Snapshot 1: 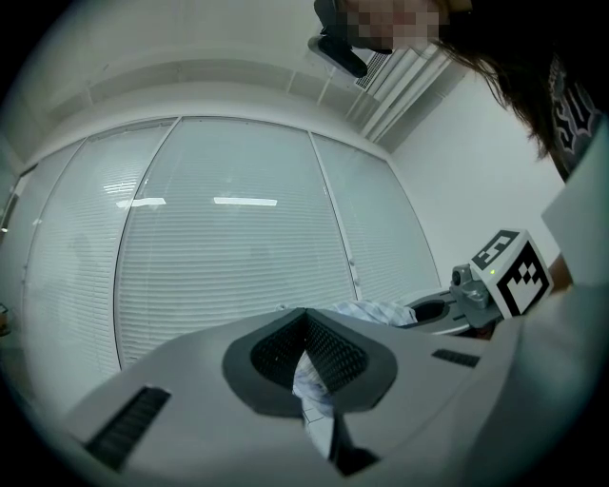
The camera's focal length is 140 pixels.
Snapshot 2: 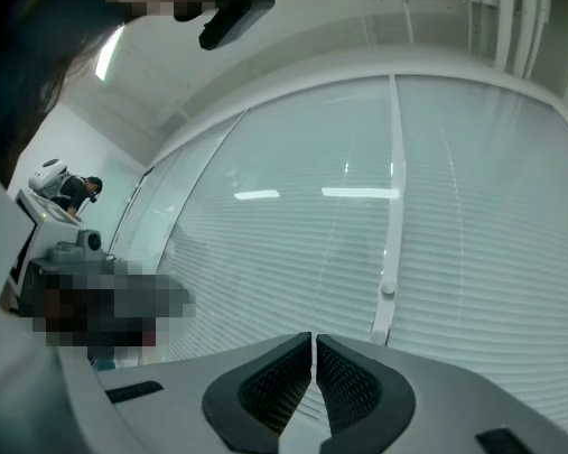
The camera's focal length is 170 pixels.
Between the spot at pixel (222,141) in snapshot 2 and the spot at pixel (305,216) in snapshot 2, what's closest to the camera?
The spot at pixel (305,216) in snapshot 2
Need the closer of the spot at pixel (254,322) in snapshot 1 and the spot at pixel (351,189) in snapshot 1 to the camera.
The spot at pixel (254,322) in snapshot 1
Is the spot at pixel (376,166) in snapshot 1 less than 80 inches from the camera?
Yes
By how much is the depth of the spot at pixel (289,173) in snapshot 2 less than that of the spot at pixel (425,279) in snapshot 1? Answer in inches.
12.3 inches
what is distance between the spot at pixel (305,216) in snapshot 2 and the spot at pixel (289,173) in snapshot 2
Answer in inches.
8.9 inches
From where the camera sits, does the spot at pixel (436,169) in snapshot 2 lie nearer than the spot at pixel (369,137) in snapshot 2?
Yes
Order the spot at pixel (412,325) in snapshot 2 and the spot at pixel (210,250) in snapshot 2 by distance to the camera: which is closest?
The spot at pixel (412,325) in snapshot 2
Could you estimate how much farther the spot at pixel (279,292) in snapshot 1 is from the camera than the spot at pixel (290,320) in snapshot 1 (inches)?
18.5 inches
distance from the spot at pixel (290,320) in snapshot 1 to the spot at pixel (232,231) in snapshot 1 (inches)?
22.7 inches
